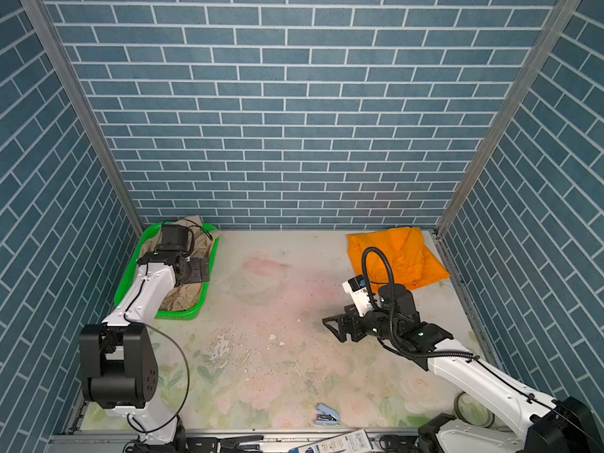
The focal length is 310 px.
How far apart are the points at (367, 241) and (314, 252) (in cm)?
20.0
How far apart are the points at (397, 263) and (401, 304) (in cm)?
51.4
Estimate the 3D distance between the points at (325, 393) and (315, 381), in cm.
3.8
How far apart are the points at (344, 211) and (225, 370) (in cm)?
71.7
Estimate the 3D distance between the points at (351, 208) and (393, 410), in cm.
70.3
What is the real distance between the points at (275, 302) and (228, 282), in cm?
18.6
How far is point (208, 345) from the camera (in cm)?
94.0
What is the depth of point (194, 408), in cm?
82.5
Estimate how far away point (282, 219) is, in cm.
124.4
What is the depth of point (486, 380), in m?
0.497
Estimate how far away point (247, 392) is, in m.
0.856
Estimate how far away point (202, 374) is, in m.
0.885
